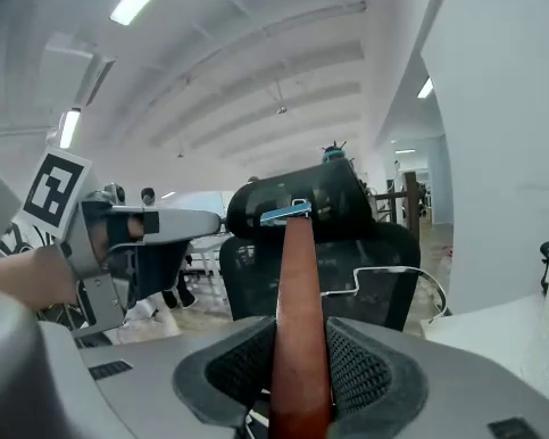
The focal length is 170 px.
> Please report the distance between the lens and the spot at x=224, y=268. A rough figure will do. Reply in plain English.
The spot at x=224, y=268 appears at a camera distance of 21 inches.
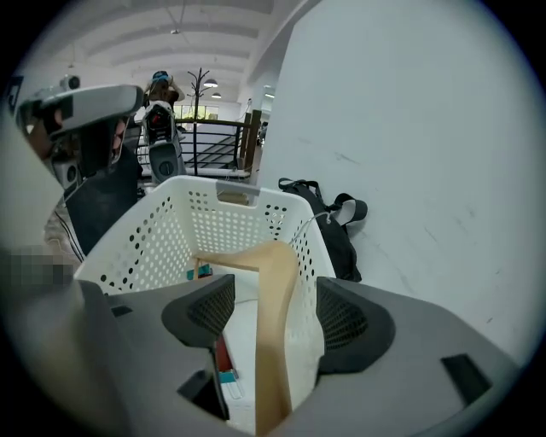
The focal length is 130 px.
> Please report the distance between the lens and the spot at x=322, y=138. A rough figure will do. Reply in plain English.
The spot at x=322, y=138 appears at a camera distance of 19 inches.
